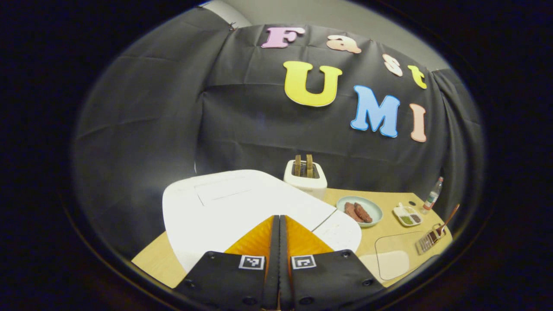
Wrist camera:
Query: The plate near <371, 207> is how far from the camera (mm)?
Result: 498 mm
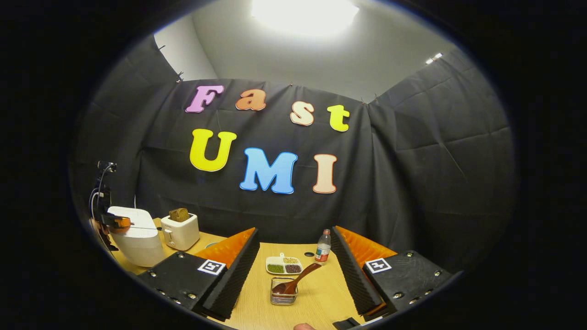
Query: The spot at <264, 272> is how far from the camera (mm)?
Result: 443 mm
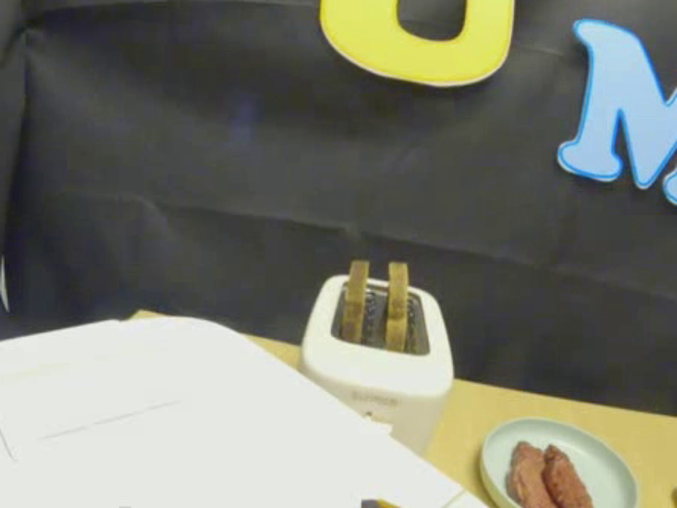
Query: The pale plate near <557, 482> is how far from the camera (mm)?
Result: 468 mm
